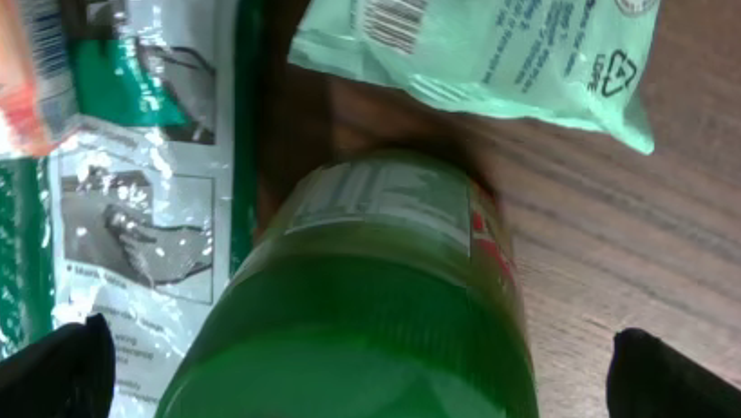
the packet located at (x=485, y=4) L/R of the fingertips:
right
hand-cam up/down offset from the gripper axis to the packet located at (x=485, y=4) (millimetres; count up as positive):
50
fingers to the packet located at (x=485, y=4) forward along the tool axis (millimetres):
39
